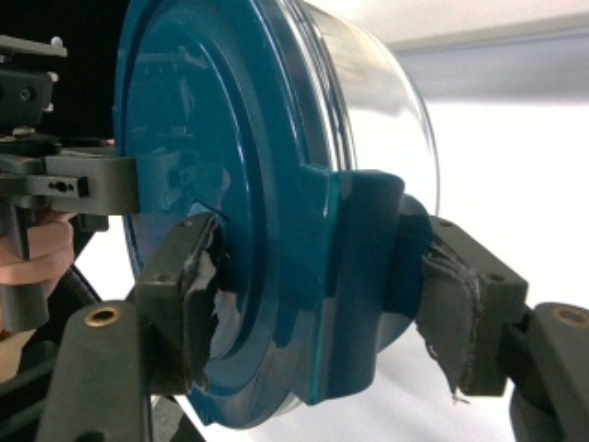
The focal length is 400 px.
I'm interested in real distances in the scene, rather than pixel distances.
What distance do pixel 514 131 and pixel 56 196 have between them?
0.227 metres

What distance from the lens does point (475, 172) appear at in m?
0.221

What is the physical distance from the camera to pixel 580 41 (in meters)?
0.218

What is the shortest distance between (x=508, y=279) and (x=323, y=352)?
0.035m

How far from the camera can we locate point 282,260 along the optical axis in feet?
0.258

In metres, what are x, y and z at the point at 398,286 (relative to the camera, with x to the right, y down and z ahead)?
(0.022, 0.014, 0.085)

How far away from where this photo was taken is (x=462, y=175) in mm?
225

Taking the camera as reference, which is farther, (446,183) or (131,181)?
(446,183)

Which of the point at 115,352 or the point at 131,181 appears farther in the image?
the point at 131,181

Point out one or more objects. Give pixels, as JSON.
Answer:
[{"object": "lid", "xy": [210, 139]}]

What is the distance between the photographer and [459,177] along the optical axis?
0.740 ft

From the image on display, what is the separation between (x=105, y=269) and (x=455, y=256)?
0.427 m

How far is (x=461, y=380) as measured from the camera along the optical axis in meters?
0.073

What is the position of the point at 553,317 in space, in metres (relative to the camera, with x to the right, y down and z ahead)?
(0.041, 0.016, 0.066)

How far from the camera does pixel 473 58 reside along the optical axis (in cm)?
25.8

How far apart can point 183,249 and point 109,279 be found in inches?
15.24

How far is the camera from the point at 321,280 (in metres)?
0.070

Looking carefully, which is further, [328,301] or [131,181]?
[131,181]
